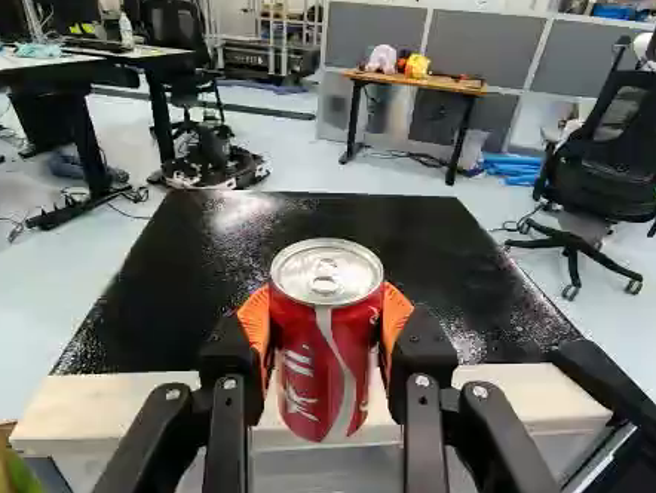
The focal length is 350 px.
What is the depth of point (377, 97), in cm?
307.2
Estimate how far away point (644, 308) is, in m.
1.671
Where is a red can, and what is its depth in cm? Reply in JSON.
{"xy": [313, 348], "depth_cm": 15.5}
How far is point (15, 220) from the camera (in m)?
1.874
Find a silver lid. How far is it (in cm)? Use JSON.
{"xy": [319, 271], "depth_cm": 16.5}
